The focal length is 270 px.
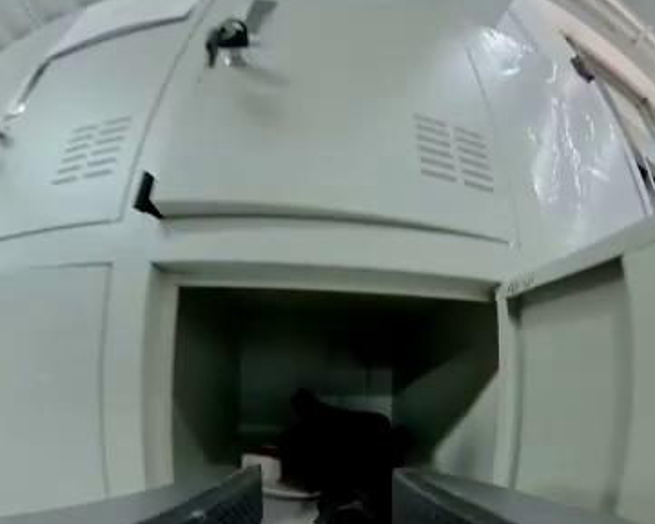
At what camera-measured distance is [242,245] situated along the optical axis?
7.08 inches

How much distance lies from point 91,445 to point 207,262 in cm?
15.4

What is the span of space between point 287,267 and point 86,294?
0.146 m

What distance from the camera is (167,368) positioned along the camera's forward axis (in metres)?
0.166

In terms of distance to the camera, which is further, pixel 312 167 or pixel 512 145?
pixel 512 145

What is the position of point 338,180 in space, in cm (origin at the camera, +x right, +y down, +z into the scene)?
(0.8, -5.7, 19.5)

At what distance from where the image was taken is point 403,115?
225 millimetres

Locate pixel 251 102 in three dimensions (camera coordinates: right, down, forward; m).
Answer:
(-0.058, -0.127, 0.207)

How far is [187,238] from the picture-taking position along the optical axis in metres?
0.177

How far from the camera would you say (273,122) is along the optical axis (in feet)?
0.667

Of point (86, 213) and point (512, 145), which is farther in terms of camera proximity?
point (512, 145)

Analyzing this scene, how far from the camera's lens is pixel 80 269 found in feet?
0.526

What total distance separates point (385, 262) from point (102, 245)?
20.2cm

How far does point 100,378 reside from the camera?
139 mm

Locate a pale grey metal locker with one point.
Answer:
[193, 381]

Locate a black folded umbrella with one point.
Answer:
(332, 436)

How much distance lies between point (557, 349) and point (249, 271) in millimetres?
203

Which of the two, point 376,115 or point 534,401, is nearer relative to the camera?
point 534,401

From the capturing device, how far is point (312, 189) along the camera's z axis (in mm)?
190
